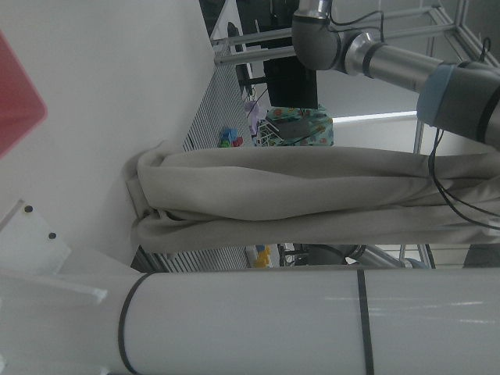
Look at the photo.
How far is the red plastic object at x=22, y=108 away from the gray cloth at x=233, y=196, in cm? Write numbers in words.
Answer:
Forty-one centimetres.
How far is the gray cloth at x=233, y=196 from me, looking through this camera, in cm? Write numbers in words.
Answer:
Seventy-four centimetres.
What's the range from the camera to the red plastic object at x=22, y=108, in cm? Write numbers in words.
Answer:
Forty-three centimetres.
